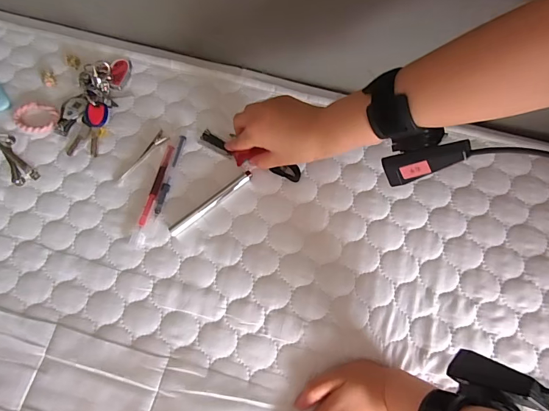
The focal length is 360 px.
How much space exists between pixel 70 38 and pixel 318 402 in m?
0.56

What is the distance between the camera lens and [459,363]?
32.0 centimetres

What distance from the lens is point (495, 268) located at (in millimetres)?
397

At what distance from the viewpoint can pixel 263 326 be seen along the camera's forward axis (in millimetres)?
395

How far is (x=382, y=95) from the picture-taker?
0.938 feet

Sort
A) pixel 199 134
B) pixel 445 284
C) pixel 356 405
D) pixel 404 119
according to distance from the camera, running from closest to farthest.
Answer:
1. pixel 404 119
2. pixel 356 405
3. pixel 445 284
4. pixel 199 134

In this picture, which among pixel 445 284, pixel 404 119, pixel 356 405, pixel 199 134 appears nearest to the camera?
pixel 404 119

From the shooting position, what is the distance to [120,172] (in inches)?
17.90

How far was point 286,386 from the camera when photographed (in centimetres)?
37.8

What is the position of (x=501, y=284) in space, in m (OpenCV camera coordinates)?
(0.247, 0.086, 0.391)

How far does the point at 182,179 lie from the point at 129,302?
0.15 m

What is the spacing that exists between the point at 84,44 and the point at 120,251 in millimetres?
305

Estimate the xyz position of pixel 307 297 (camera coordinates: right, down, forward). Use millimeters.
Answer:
(37, 102, 402)

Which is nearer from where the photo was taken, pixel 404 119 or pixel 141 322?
pixel 404 119

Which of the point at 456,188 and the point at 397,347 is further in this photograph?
the point at 456,188

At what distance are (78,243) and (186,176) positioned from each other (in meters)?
0.15

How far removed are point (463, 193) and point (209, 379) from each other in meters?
0.35

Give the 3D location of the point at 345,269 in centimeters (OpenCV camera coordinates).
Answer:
(8.1, 7.2, 40.8)

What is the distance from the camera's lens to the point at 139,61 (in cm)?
50.1

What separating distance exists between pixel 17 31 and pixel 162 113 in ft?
0.84

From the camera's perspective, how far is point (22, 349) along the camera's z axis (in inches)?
15.66

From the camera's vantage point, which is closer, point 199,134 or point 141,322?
point 141,322

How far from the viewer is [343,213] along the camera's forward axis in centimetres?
42.5
